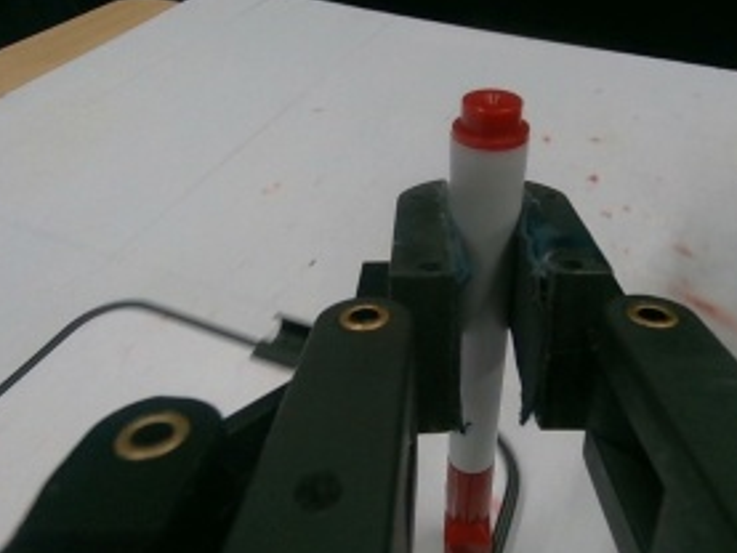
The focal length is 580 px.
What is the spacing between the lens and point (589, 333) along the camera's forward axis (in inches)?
3.16

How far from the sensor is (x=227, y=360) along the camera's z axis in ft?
0.66

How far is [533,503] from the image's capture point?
0.16 metres

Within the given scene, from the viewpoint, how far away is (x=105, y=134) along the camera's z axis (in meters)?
0.32

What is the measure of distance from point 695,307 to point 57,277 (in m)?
0.25

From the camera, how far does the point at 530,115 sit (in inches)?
12.26

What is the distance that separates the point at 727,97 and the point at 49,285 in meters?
0.36

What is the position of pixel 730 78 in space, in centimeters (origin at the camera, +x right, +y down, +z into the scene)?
(22.7, -12.5, 33.3)

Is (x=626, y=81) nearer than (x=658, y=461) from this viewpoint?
No

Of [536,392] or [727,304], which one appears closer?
[536,392]

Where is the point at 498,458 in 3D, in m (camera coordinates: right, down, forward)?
(0.039, 0.055, 0.170)

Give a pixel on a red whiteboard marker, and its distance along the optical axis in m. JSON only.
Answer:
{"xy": [485, 190], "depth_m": 0.091}

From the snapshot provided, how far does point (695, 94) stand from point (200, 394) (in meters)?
0.32

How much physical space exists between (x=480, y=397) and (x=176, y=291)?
6.08 inches

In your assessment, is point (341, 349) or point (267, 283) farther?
point (267, 283)

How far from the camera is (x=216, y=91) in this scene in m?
0.35

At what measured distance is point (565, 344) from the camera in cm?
8.1

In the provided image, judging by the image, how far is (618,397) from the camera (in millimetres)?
70
